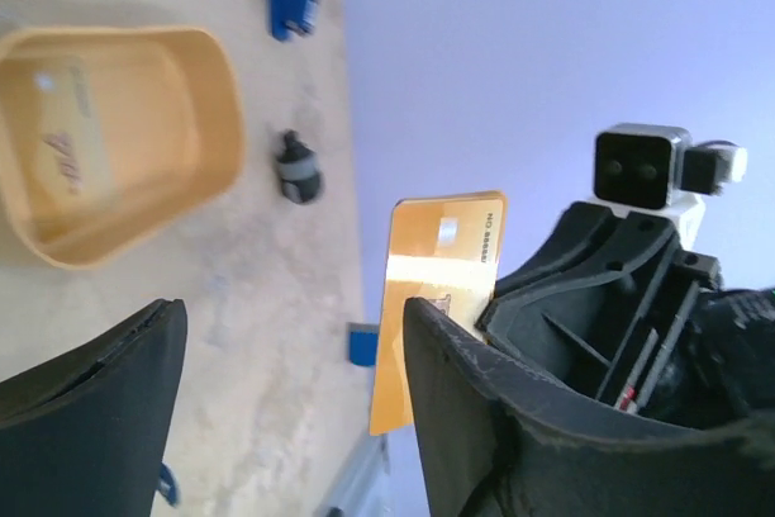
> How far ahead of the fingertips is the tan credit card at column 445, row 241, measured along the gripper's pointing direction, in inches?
1.7 inches
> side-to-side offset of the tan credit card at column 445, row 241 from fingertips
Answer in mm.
right 52 millimeters
